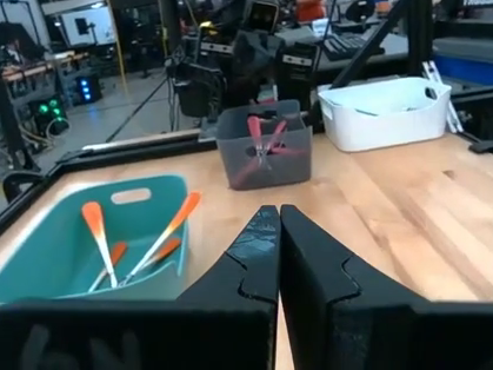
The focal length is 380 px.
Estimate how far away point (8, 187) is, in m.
0.69
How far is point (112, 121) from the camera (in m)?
3.83
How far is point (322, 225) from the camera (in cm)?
44.6
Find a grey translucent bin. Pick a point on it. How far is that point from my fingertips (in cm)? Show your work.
Where the fingertips would meet: at (276, 228), depth ≈ 11.0 cm
Grey translucent bin: at (280, 169), depth ≈ 56.1 cm
Forward = object depth - fingertip depth = 56.1 - 11.0 = 45.1 cm
Right of the fingertips ≈ 4.9 cm
Down from the fingertips ≈ -0.8 cm
Total distance = √(forward² + right² + down²) = √(45.1² + 4.9² + (-0.8)²) = 45.4 cm
